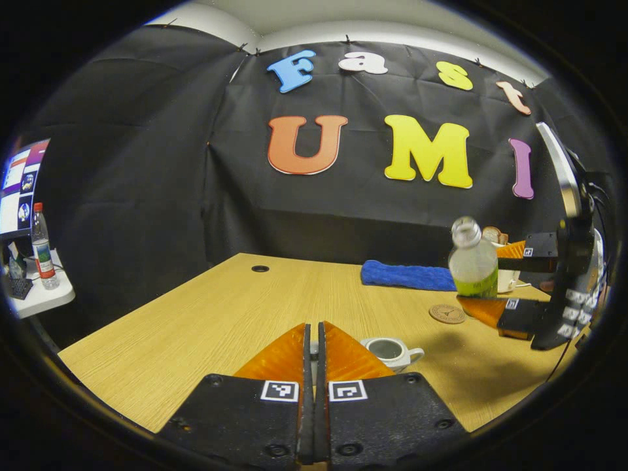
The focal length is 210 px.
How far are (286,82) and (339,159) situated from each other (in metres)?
0.550

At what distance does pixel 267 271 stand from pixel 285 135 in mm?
594

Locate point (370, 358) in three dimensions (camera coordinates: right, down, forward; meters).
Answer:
(0.030, 0.074, 0.090)

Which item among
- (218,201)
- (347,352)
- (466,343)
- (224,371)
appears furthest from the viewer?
(218,201)

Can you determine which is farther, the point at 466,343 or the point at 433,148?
the point at 433,148

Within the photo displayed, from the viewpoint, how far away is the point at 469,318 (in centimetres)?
31.3

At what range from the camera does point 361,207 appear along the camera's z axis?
68.6cm

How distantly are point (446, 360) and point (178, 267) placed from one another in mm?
890

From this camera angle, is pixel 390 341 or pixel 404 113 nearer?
pixel 390 341

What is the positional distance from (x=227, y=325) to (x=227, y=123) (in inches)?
35.06

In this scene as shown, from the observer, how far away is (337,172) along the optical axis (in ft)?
2.310

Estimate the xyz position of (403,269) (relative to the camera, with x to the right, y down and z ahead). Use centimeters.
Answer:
(27.3, 11.6, 59.1)

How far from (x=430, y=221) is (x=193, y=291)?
73.6 cm

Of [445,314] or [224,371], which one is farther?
[445,314]

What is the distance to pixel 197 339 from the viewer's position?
0.786 feet

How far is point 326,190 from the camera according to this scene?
2.333 ft

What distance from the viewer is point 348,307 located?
40.2 centimetres

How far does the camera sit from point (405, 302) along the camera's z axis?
1.385 ft

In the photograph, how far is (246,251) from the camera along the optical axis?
0.803 meters

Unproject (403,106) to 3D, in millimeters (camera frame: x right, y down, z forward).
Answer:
(355, -583, 622)

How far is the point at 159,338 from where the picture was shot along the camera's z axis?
21.0 centimetres

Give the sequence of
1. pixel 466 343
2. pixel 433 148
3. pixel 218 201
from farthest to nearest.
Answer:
pixel 218 201
pixel 433 148
pixel 466 343

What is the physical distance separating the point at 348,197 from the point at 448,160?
410mm
